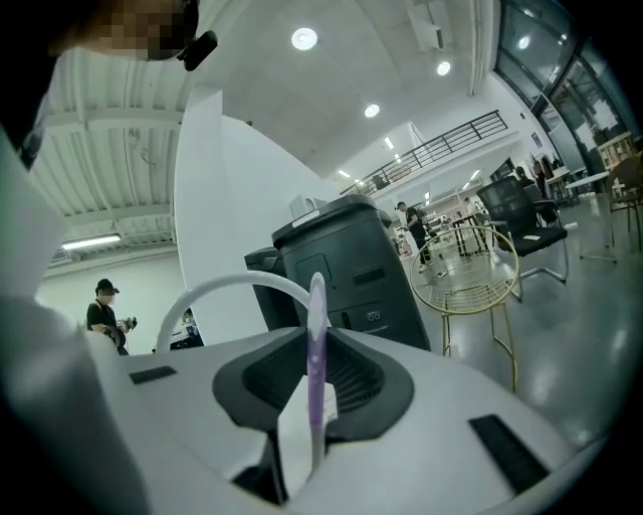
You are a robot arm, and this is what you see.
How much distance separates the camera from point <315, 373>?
3.7 in
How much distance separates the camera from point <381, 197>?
201.6 in
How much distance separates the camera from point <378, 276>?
21.7 in
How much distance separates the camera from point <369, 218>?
23.0 in
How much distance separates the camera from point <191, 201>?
18.8 in
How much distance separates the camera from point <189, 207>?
18.5 in
